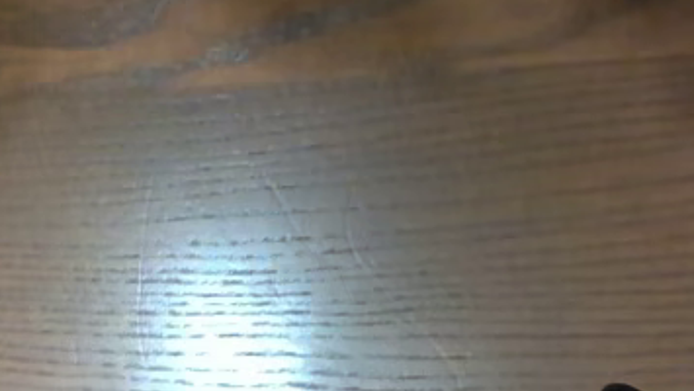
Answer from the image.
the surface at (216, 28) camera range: 0.167m
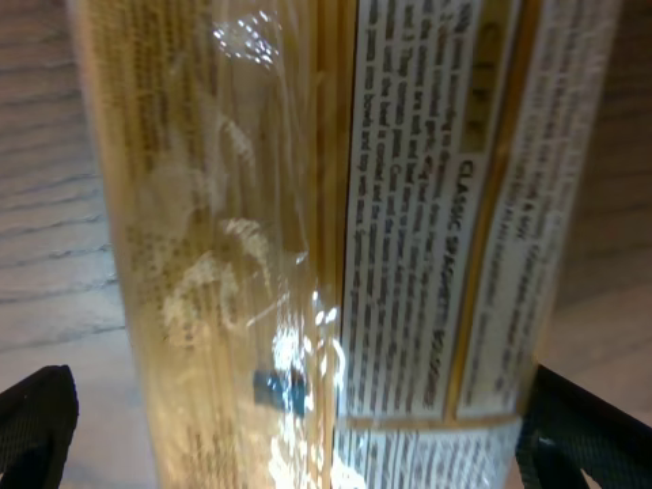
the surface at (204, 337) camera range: 0.081m
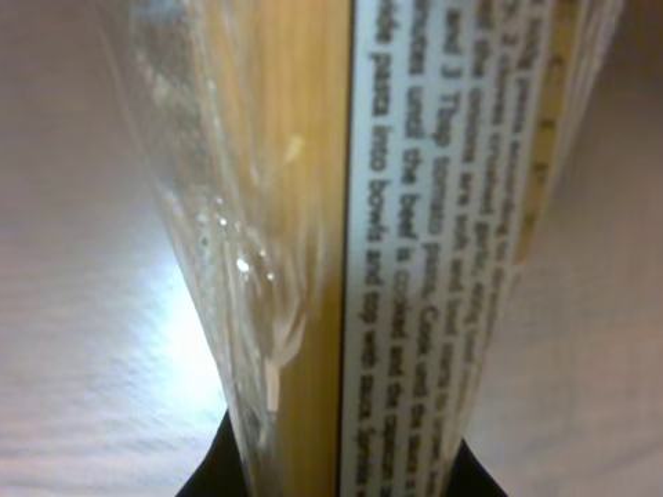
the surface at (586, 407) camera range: 0.140m
